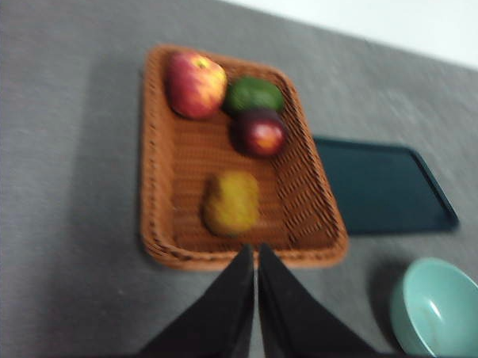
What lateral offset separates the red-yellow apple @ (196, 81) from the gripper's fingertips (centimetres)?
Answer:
Left 7 centimetres.
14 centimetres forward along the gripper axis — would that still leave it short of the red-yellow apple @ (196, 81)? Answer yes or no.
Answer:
Yes.
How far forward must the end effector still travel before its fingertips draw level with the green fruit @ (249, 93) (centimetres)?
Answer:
35 centimetres.
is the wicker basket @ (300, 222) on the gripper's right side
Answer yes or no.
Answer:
Yes.
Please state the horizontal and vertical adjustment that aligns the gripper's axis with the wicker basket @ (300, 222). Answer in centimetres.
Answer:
Right 5 centimetres, down 12 centimetres.
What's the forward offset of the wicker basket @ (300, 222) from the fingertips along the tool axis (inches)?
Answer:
10 inches.
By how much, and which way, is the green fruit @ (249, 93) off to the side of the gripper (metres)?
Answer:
Left 0.01 metres.
